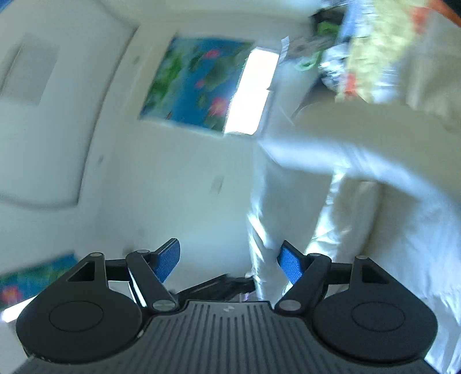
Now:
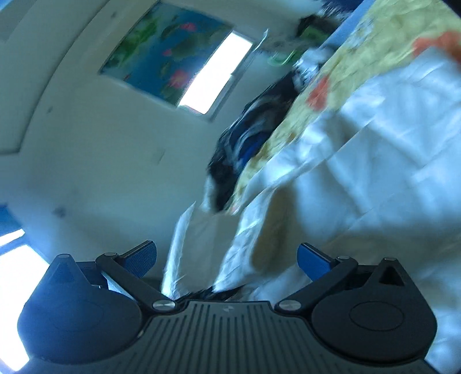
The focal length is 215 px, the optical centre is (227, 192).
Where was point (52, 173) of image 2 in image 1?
[115, 217]
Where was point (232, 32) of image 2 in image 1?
[256, 48]
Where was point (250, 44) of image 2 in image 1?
[276, 55]
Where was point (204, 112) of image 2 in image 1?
[252, 133]
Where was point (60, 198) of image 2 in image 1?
[127, 239]
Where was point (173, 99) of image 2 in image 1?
[218, 127]
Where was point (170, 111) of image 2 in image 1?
[218, 139]
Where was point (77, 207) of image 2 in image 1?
[146, 246]
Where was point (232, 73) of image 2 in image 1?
[268, 88]
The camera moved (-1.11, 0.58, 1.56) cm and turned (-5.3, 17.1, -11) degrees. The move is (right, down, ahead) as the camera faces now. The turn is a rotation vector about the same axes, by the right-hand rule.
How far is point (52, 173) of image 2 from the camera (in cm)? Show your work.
Same point in image 1: (115, 217)
Lens distortion: too large to triangulate
Estimated depth ≈ 193.3 cm
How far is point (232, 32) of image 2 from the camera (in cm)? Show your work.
Same point in image 1: (256, 48)
Lens distortion: too large to triangulate
Estimated depth ≈ 194.7 cm
